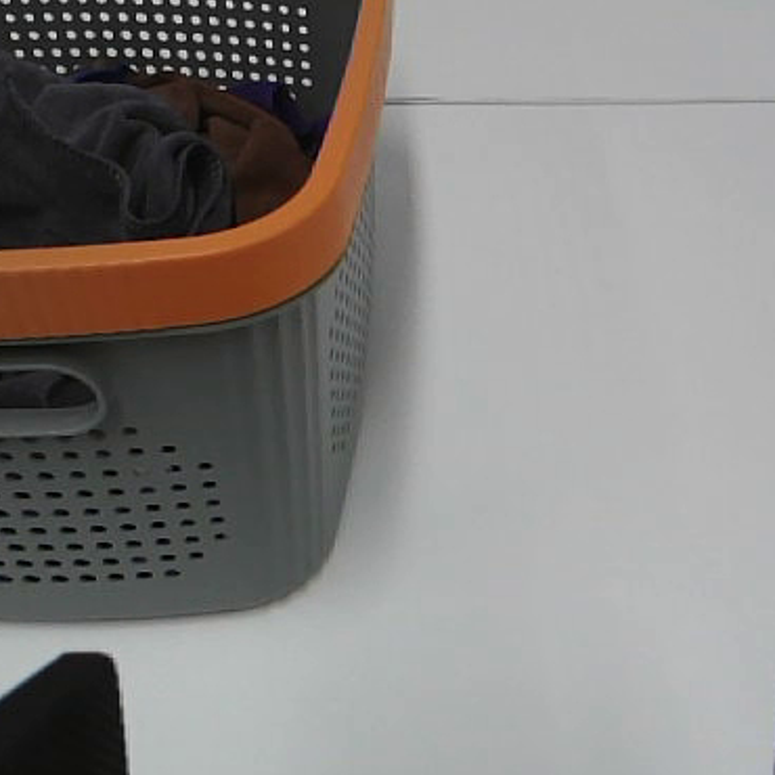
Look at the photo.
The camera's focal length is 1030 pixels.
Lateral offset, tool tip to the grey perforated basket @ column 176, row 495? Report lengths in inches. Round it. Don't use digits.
Four inches left.

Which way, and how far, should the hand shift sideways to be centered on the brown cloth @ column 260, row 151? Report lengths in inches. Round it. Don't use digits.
Three inches left.

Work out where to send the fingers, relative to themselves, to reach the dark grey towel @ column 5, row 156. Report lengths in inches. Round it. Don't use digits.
Seven inches left, one inch up, fourteen inches forward.

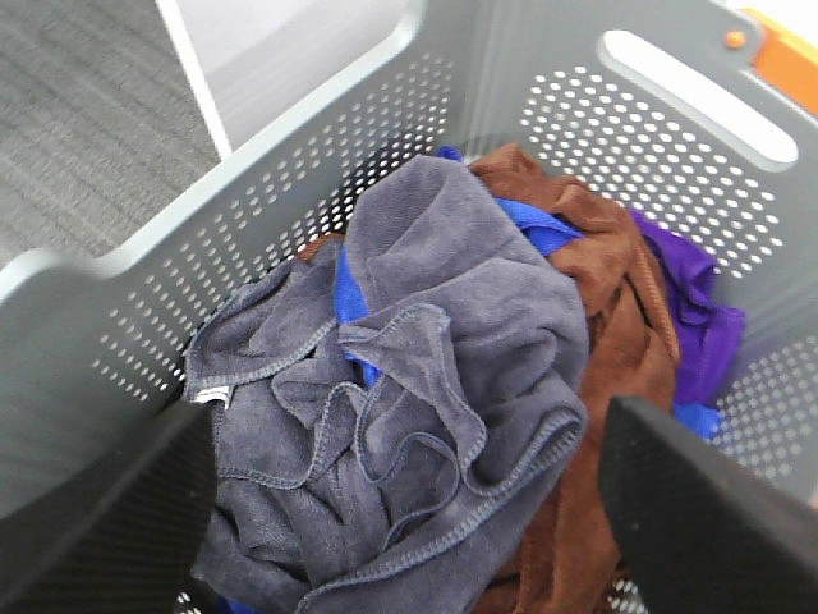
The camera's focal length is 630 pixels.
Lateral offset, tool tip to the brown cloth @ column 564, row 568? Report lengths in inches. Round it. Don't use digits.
Three inches right.

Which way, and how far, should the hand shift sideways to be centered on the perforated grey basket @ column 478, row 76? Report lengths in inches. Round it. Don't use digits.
Two inches right.

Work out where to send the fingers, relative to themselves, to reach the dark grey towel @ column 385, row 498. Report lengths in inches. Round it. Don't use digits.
Zero inches left, six inches down, six inches forward.

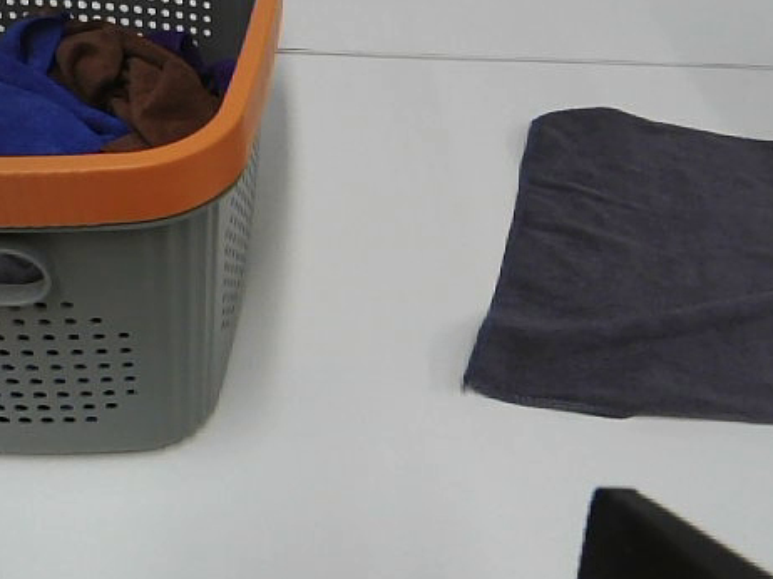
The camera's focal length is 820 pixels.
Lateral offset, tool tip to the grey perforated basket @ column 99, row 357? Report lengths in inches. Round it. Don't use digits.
Three inches left.

